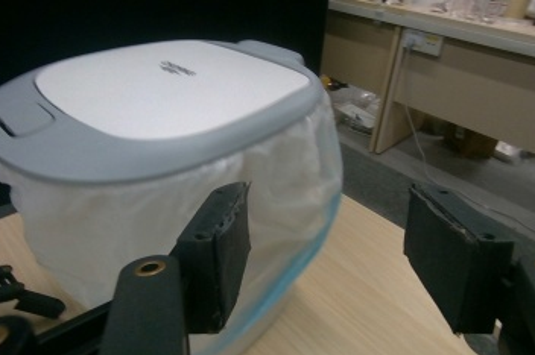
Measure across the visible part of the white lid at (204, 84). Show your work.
Real size ≈ 15.6 cm
Opposite edges: (56, 106), (296, 71)
Apparent size = √((296 − 56)² + (106 − 71)²) = 243 px
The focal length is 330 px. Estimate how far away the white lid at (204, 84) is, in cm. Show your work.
Distance from the camera = focal length × real size / apparent size = 330 × 15.6 / 243 = 21.2 cm
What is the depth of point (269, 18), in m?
1.156
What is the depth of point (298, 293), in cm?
38.7
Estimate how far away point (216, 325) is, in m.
0.074
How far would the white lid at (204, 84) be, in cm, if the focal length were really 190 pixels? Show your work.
Distance from the camera = focal length × real size / apparent size = 190 × 15.6 / 243 = 12.2 cm
